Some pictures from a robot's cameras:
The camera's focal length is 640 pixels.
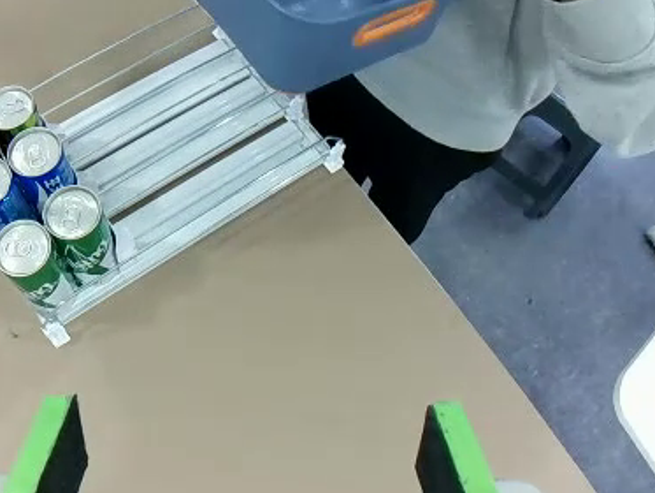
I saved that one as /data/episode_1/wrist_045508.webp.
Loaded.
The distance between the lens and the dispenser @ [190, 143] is 71 centimetres.
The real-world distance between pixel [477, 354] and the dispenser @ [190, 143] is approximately 40 centimetres.
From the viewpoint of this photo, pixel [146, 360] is 62 centimetres away.
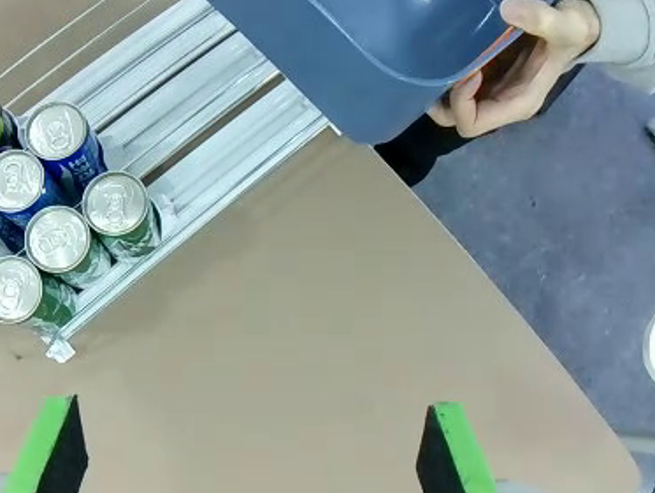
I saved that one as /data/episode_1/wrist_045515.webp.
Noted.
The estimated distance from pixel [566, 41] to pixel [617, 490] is 52 centimetres.
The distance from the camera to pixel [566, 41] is 38 centimetres.
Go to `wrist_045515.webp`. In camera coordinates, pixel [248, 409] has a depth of 59 centimetres.
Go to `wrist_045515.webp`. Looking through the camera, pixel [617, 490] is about 64 centimetres away.
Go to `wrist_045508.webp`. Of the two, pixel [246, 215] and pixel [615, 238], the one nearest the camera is pixel [246, 215].
